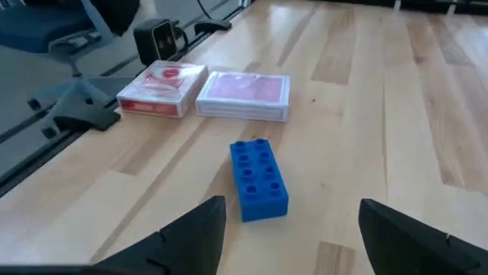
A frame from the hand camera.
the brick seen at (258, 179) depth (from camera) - 20 cm
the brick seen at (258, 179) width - 3 cm
